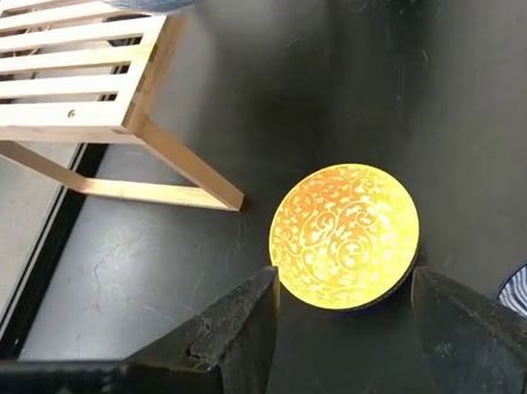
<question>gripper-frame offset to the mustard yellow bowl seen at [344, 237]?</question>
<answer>1.9 cm right, 8.2 cm down, 22.6 cm forward</answer>
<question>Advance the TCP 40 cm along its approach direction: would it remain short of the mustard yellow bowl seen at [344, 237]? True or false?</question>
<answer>false</answer>
